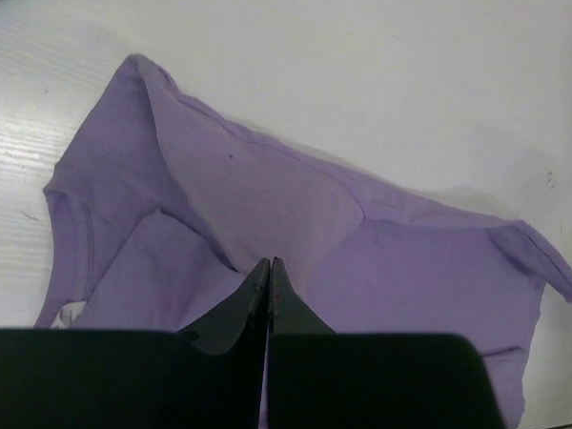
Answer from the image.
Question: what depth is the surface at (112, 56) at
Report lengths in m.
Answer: 0.275 meters.

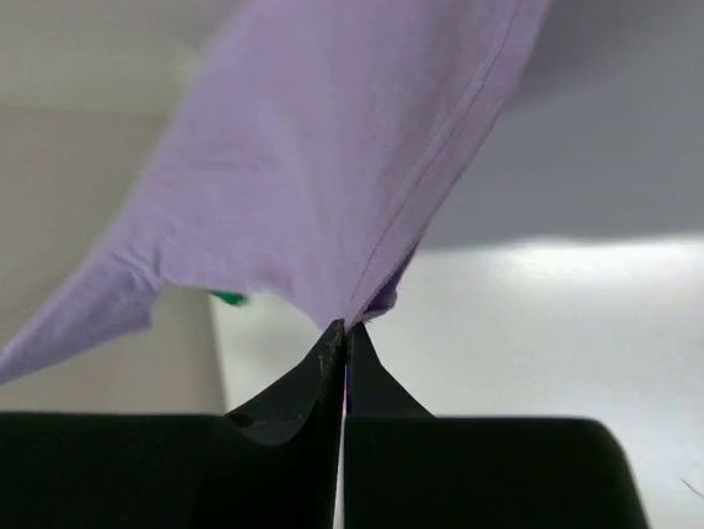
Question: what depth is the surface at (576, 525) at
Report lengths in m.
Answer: 0.029 meters.

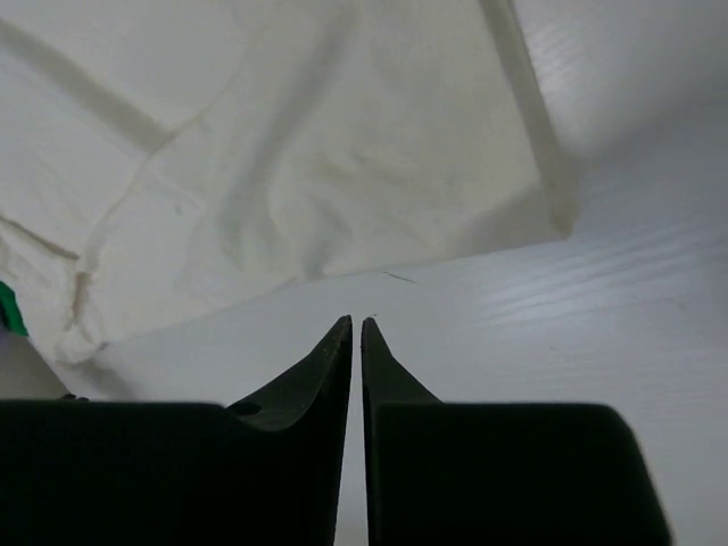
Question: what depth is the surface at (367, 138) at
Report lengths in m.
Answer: 0.192 meters.

